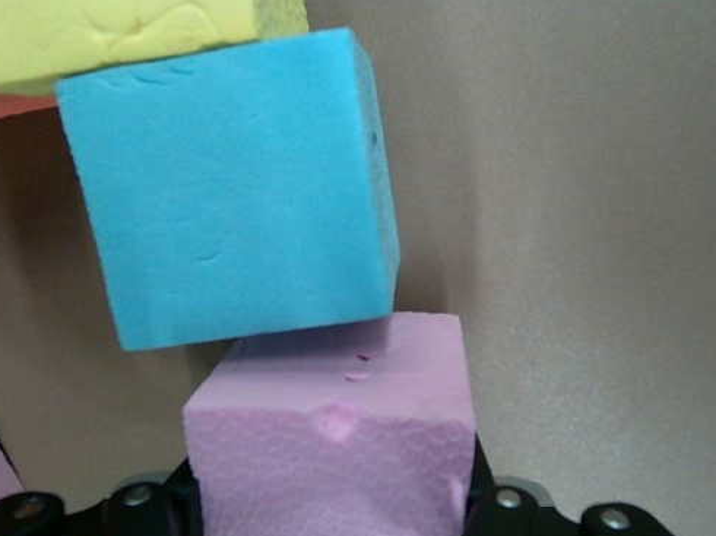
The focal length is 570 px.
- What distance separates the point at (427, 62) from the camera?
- 6.3 inches
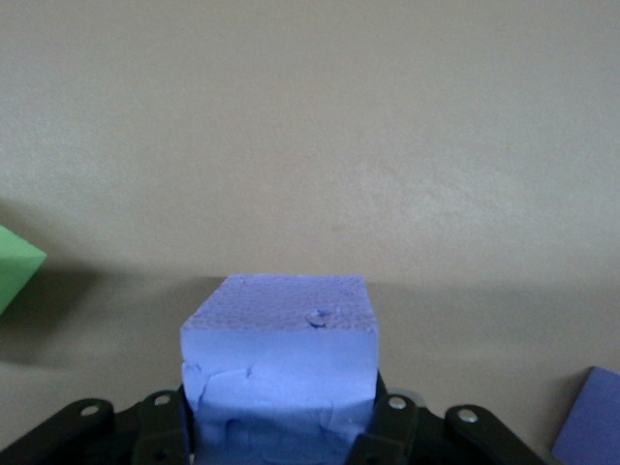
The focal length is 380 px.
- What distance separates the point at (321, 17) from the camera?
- 8.1 inches
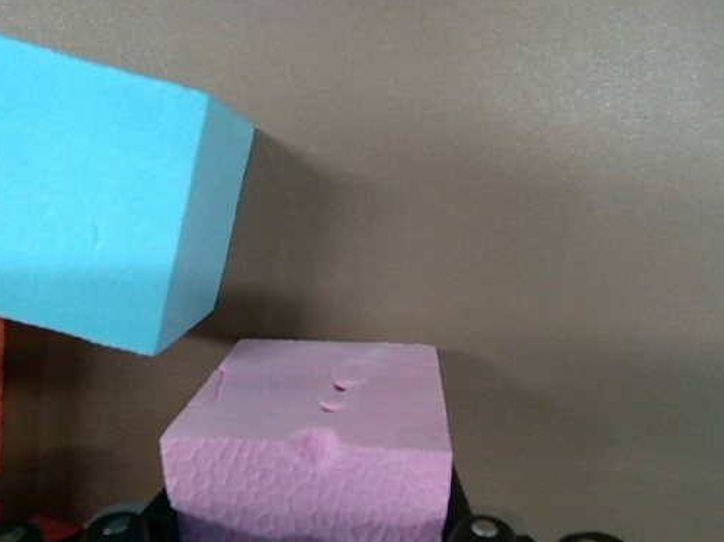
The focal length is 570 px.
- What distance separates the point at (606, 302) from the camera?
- 7.4 inches
